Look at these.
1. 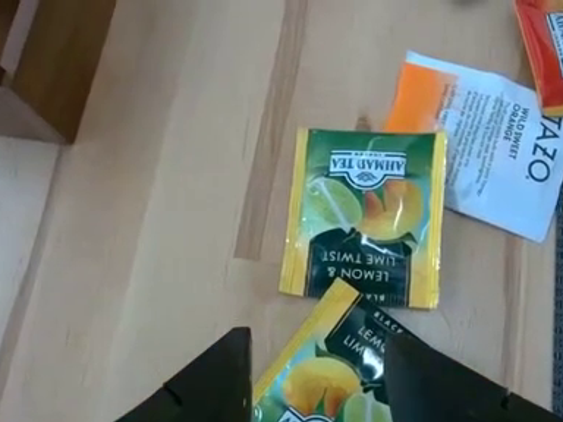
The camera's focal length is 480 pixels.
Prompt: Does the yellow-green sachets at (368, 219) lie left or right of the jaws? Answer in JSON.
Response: {"result": "right"}

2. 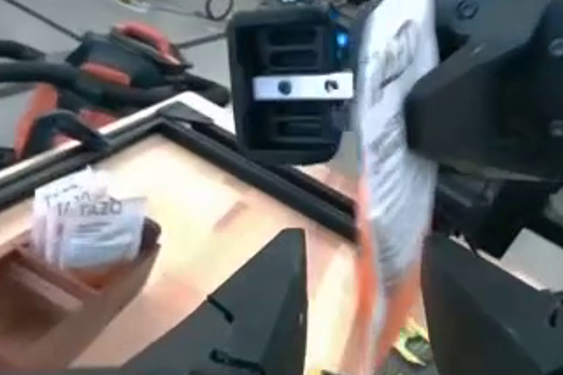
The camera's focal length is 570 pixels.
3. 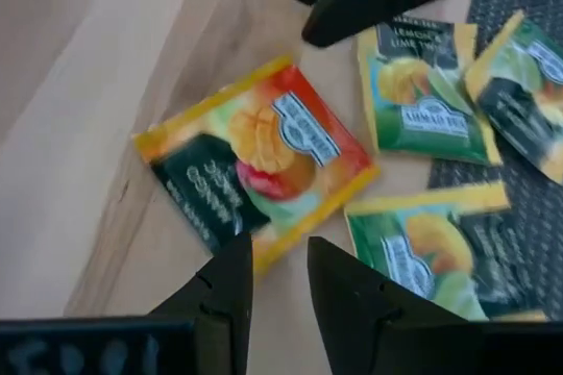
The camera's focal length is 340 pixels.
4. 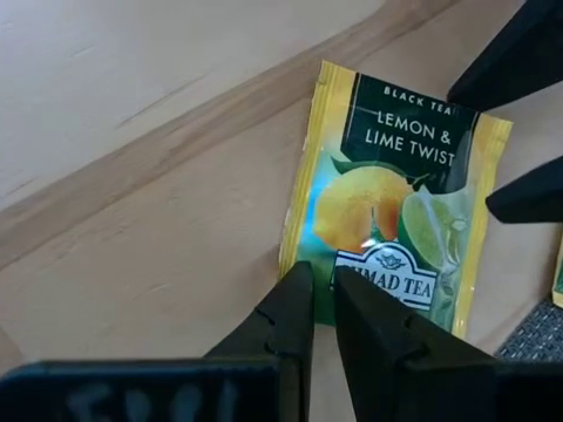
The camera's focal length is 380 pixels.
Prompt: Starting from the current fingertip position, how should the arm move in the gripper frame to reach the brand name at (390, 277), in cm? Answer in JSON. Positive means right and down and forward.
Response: {"right_cm": 1.9, "down_cm": -0.2, "forward_cm": -0.1}

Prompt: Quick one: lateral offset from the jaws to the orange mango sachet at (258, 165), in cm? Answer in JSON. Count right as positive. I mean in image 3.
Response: {"right_cm": -0.9}

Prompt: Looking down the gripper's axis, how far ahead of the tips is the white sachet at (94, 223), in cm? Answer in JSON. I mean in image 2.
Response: {"result_cm": 27.5}

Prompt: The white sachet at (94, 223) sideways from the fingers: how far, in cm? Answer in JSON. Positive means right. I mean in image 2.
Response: {"right_cm": -17.7}

